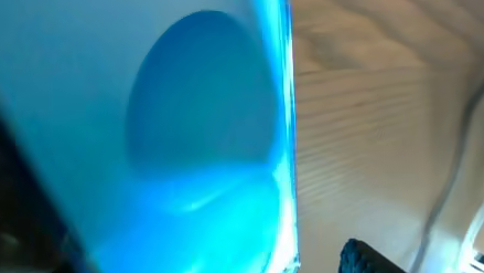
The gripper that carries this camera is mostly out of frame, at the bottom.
Along the approach vector, what's the offset from the TCP to the phone at x=195, y=133?
Answer: 0.9 centimeters
In the wrist camera's image, what's the vertical gap between the phone at x=195, y=133 and the gripper's pointing direction?
A) 3.3 centimeters up
B) 3.3 centimeters down
Answer: A)
How far do I need to slide sideways to line up with the phone at x=195, y=133?
Answer: 0.8 centimeters to the left
